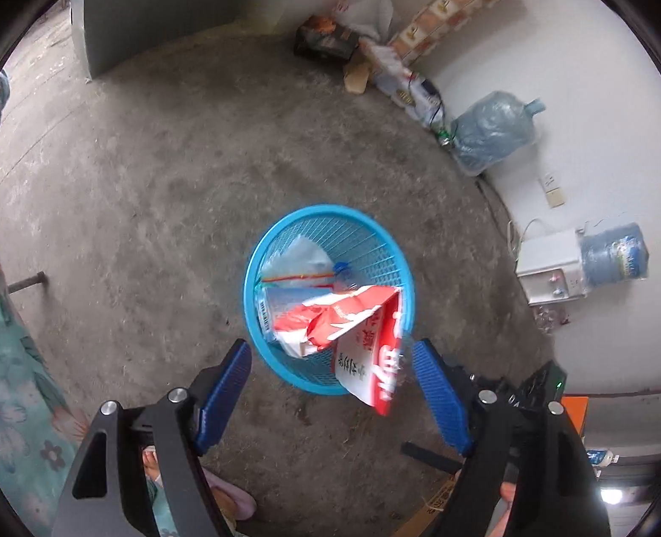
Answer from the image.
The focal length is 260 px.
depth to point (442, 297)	73 centimeters
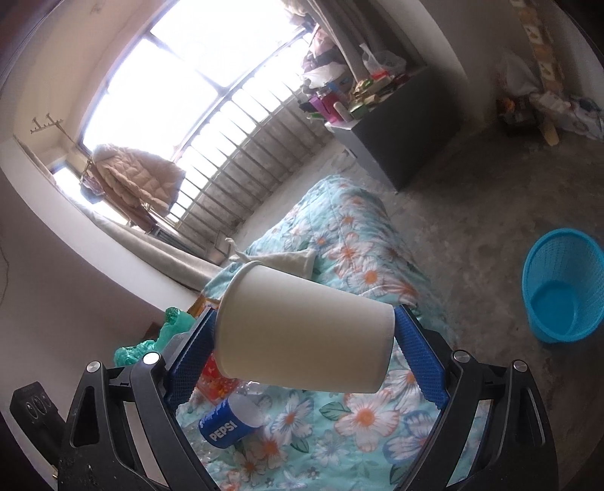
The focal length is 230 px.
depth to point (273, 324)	9 centimeters
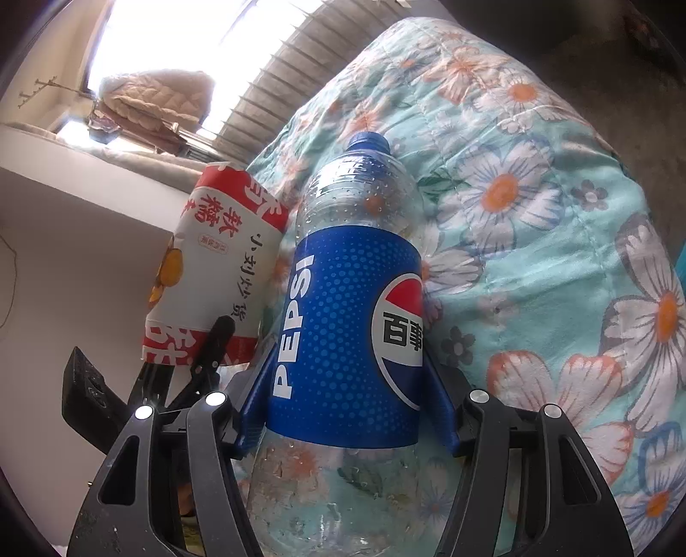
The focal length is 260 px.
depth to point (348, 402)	8 centimeters
